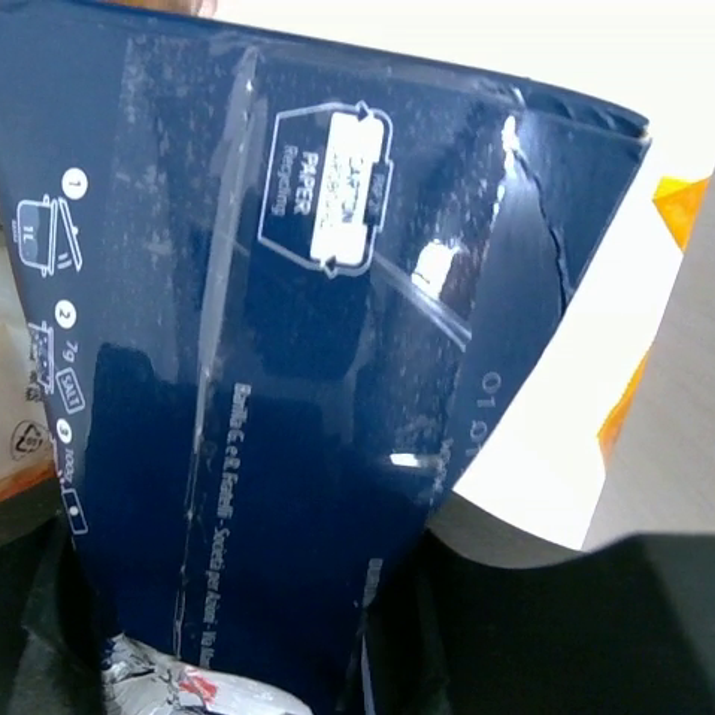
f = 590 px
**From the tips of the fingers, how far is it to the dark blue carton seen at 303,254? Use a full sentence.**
The Euclidean distance from the gripper fingertips to the dark blue carton seen at 303,254 is 3.6 inches.

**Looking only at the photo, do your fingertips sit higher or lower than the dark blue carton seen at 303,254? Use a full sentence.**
The fingertips are lower in the photo.

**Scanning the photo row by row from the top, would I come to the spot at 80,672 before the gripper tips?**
No.

